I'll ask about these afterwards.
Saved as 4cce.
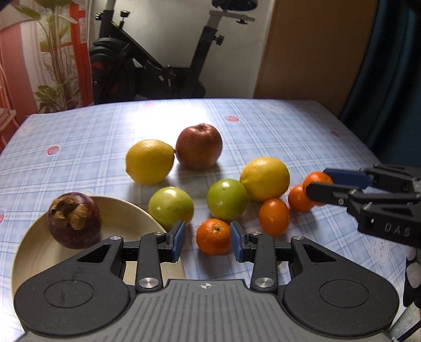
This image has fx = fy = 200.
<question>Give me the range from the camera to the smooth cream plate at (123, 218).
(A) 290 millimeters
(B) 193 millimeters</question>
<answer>B</answer>
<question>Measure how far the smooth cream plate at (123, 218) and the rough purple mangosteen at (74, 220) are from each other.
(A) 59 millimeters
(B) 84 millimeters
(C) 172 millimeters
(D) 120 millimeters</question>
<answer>A</answer>
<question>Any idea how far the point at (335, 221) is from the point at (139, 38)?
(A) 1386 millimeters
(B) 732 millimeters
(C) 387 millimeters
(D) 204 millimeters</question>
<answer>A</answer>
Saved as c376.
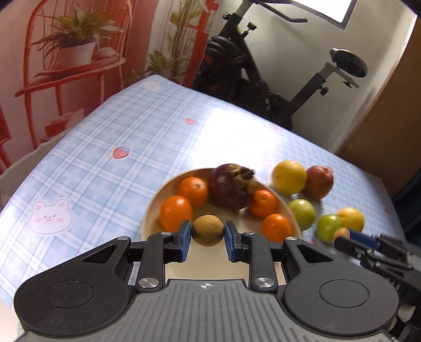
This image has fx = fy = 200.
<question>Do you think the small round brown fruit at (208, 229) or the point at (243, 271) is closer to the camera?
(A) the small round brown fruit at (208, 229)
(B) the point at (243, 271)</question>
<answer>A</answer>
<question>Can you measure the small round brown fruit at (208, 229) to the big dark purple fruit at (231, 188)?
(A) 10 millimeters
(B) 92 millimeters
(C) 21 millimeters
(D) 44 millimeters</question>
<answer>B</answer>
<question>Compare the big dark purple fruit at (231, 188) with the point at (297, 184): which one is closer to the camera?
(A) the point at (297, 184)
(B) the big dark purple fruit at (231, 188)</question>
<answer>B</answer>
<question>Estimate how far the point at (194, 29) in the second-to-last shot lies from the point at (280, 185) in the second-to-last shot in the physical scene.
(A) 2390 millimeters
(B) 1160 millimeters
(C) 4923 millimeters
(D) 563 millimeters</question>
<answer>B</answer>
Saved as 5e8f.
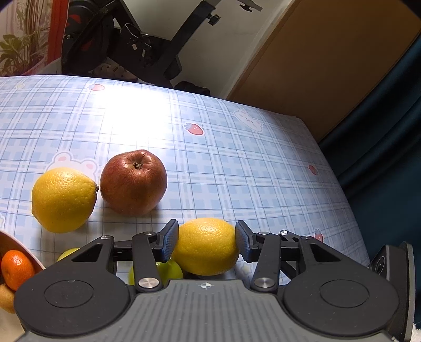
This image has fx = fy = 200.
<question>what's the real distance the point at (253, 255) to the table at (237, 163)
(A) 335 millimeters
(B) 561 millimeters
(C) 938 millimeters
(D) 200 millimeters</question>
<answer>D</answer>
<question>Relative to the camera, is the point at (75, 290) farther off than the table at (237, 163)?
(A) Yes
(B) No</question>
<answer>B</answer>
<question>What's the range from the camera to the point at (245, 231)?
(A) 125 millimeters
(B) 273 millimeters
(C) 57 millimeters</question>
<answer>A</answer>
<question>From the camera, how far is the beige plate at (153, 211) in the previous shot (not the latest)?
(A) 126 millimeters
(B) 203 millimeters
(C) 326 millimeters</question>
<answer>B</answer>
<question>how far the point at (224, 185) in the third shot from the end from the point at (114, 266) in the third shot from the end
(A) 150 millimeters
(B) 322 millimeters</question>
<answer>A</answer>
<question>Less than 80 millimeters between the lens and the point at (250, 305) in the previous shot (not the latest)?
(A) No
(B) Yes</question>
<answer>B</answer>
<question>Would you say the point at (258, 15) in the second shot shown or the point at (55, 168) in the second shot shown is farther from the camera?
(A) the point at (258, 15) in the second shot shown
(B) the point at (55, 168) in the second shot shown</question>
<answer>A</answer>
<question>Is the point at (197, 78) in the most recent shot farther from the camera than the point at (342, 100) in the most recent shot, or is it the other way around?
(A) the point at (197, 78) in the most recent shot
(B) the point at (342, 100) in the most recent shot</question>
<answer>A</answer>
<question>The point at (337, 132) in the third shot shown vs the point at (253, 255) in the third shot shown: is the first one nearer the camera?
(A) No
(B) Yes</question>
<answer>A</answer>
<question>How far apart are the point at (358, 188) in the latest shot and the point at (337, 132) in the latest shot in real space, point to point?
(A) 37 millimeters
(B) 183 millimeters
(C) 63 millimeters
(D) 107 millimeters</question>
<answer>B</answer>
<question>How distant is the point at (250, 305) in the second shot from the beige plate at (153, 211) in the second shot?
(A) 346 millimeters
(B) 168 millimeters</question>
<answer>B</answer>
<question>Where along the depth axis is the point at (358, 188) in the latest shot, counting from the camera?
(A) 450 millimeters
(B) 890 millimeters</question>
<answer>A</answer>
